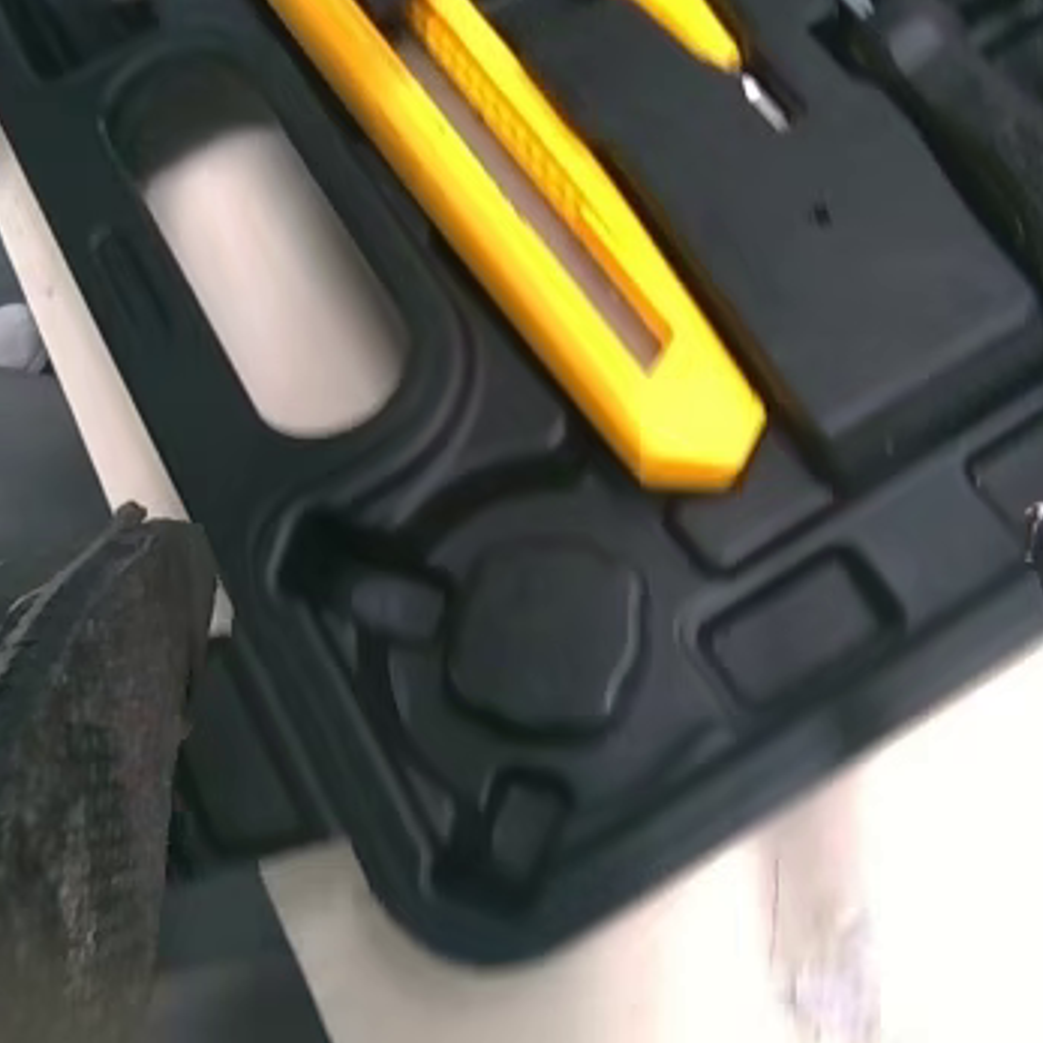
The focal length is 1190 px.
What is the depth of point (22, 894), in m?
0.06
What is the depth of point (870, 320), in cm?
17.2
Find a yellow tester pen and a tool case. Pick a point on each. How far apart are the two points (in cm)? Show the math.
Yellow tester pen: pixel (674, 410), depth ≈ 16.8 cm
Tool case: pixel (539, 674), depth ≈ 15.7 cm
Difference in the image plane ≈ 4.0 cm
Depth difference = 16.8 − 15.7 = 1.1 cm
Distance = √(difference in the image plane² + depth difference²) = √(4.0² + 1.1²) = 4.1 cm
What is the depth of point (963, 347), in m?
0.17
